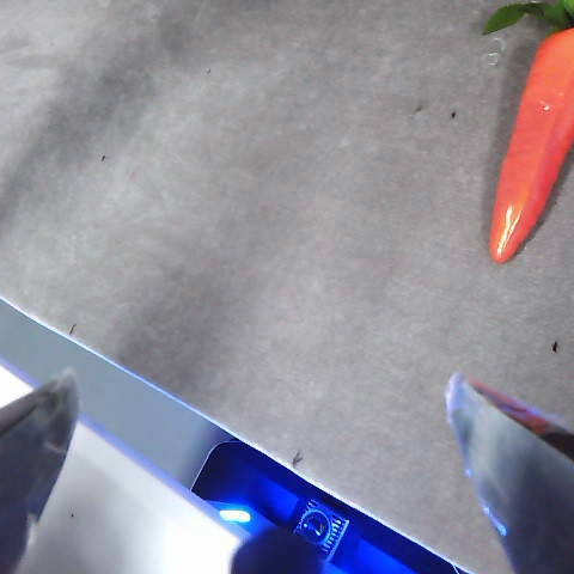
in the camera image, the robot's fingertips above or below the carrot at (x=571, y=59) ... below
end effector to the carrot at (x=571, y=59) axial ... 21.3 centimeters
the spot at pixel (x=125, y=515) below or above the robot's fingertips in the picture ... below
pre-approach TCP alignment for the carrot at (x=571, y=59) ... right: 17.1 centimeters, up: 8.1 centimeters
